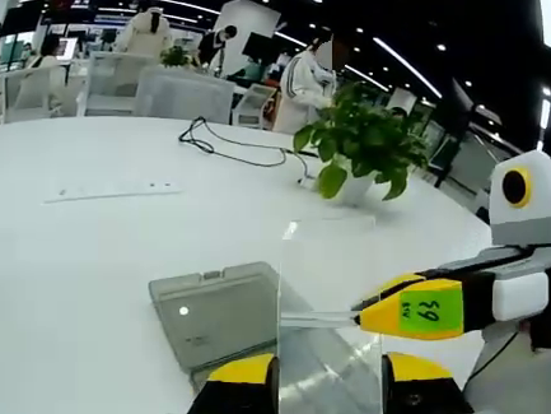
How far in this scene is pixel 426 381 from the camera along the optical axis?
6.3cm

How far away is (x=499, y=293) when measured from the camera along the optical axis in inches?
3.26

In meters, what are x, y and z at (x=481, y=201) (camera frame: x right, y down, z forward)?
(4.091, -0.223, 4.238)

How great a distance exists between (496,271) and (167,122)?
105.6 cm

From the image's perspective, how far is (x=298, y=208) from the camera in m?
0.609

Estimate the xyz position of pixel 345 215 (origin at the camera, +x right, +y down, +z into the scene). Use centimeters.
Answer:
(17.4, 2.1, 65.4)

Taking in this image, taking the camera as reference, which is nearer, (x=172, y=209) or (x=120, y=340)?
(x=120, y=340)

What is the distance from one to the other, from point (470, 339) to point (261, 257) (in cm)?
40.2

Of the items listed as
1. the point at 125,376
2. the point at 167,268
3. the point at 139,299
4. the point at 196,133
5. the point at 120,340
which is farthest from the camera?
the point at 196,133

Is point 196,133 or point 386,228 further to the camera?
point 196,133

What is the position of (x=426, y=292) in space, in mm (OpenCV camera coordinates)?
(63, 35, 96)

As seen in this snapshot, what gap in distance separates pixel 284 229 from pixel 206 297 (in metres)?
0.251

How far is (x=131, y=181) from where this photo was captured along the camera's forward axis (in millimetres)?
493

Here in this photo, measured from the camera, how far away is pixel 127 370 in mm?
193

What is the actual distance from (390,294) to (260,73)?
3.950 m

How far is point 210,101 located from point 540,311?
1254mm

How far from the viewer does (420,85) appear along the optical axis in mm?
4488

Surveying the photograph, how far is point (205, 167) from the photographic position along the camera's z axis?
0.657 metres

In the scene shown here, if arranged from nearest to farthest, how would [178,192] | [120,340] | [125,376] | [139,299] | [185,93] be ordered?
[125,376]
[120,340]
[139,299]
[178,192]
[185,93]

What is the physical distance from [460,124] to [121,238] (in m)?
2.099

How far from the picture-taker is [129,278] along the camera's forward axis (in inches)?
11.52

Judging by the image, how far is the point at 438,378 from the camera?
0.207ft

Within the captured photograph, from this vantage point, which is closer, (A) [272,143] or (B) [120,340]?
(B) [120,340]
